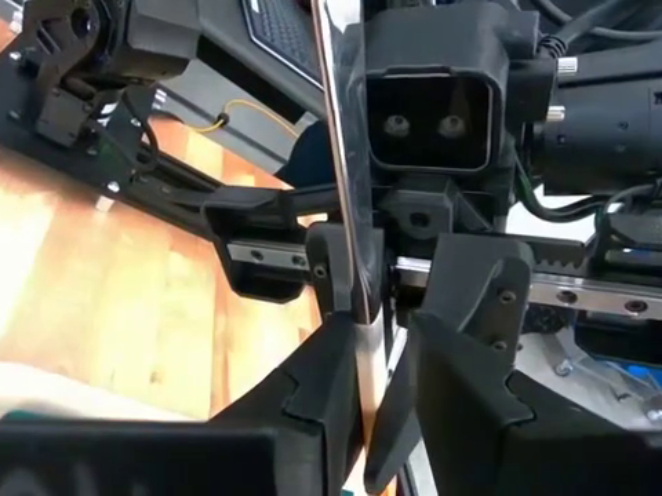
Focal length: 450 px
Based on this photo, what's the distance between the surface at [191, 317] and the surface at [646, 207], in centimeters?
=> Close to 31.4 centimeters.
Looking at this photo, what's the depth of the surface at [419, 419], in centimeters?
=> 9.0 centimeters from the camera.
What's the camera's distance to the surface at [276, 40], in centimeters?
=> The depth is 73.4 centimeters.
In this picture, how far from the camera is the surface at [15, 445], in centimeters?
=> I'd say 3.4 centimeters.
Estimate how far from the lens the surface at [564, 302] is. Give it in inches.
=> About 6.2 inches.
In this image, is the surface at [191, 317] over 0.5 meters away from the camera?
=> no
